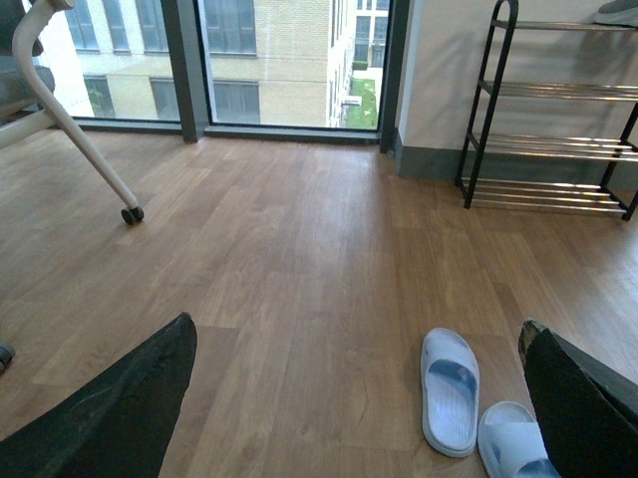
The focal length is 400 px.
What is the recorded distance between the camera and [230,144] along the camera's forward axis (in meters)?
1.661

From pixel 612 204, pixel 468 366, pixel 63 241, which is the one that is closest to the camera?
pixel 468 366

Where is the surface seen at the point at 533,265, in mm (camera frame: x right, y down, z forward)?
(528, 51, 971)

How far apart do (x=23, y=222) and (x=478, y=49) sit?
143.3 cm

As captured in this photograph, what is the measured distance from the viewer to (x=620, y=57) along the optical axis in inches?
46.07

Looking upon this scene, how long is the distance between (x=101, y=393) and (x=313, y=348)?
2.264 feet

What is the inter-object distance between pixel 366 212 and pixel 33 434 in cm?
114.3

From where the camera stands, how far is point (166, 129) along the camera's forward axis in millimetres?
1792

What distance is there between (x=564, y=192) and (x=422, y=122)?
0.537 meters

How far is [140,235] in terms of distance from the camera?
1.047m

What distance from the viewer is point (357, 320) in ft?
2.623

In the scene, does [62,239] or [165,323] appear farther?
[62,239]

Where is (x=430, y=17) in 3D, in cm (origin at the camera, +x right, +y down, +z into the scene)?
(33.8, -68.9, 119.6)

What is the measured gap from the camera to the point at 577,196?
1321 millimetres

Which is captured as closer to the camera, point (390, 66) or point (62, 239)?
point (62, 239)

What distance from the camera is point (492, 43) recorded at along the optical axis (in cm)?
121.7

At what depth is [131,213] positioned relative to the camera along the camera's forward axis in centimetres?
110.4

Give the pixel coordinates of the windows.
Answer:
(270, 60)
